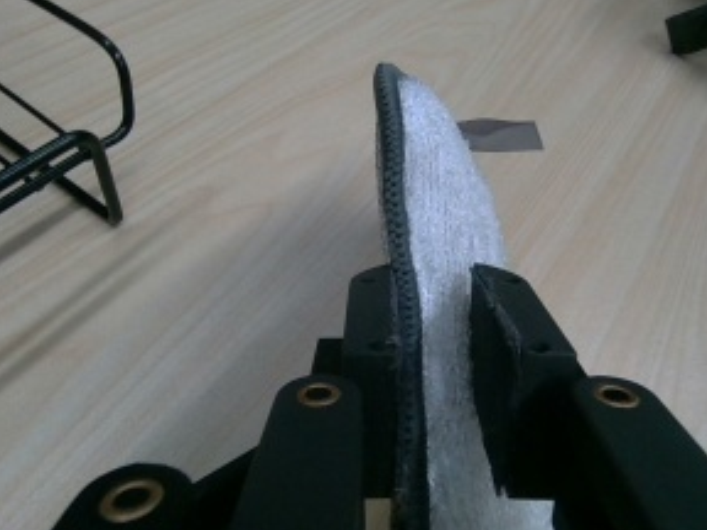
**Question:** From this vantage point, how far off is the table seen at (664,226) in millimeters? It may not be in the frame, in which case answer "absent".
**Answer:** Roughly 232mm from the viewpoint.

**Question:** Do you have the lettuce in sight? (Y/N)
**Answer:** N

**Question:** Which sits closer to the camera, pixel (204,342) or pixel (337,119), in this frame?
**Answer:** Pixel (204,342), by the look of it.

